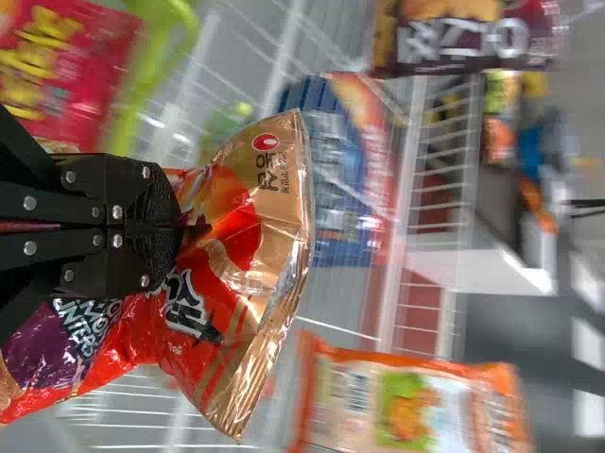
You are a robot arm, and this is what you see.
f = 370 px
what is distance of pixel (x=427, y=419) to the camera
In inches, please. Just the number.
13.0
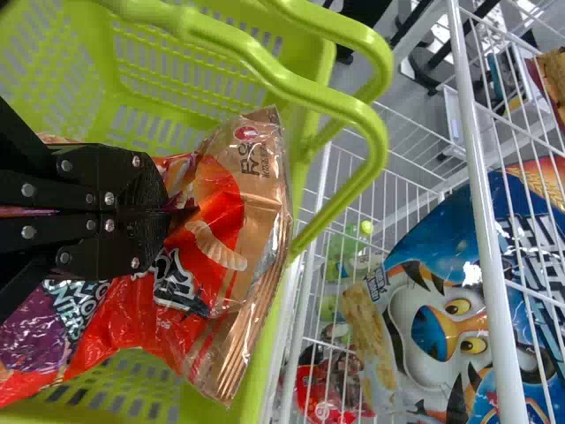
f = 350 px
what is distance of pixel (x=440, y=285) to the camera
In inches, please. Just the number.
14.3
